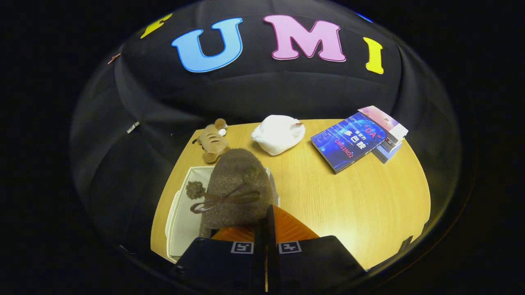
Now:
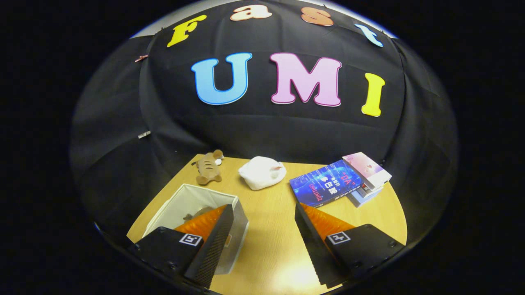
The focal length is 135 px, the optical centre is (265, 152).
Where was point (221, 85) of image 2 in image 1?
[211, 51]
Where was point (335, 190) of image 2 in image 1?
[363, 144]
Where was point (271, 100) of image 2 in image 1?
[272, 57]
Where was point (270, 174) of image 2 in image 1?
[292, 132]
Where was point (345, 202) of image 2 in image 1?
[372, 159]
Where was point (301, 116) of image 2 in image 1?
[308, 71]
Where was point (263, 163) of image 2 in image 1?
[280, 121]
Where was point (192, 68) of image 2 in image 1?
[173, 43]
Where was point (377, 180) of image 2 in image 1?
[397, 133]
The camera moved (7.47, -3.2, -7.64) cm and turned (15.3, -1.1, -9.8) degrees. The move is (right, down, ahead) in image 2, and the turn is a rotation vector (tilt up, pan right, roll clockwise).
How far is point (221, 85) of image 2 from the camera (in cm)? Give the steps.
In image 1: (211, 51)
Lens distortion: too large to triangulate
Estimated depth ≈ 57.8 cm
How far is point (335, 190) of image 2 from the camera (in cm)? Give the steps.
In image 1: (363, 144)
Lens distortion: too large to triangulate
Estimated depth ≈ 42.8 cm
